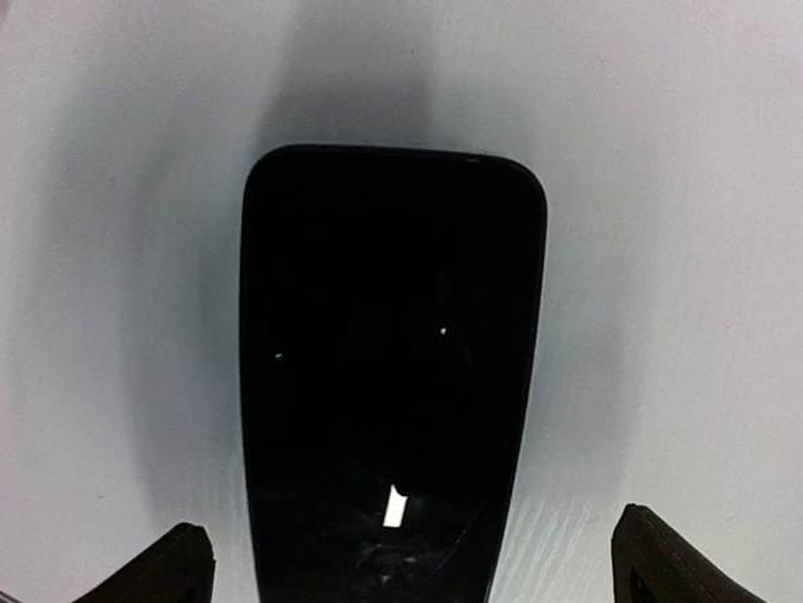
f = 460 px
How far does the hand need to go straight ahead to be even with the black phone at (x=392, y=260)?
0.040 m

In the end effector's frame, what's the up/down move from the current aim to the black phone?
up: 0.054 m

